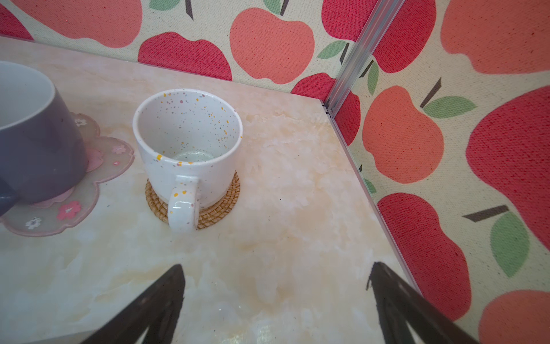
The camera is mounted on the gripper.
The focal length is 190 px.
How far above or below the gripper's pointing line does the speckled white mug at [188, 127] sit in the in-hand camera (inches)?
1.0 inches up

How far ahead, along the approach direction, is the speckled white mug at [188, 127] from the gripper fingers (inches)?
6.1 inches

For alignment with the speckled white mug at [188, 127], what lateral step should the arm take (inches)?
4.1 inches to the left

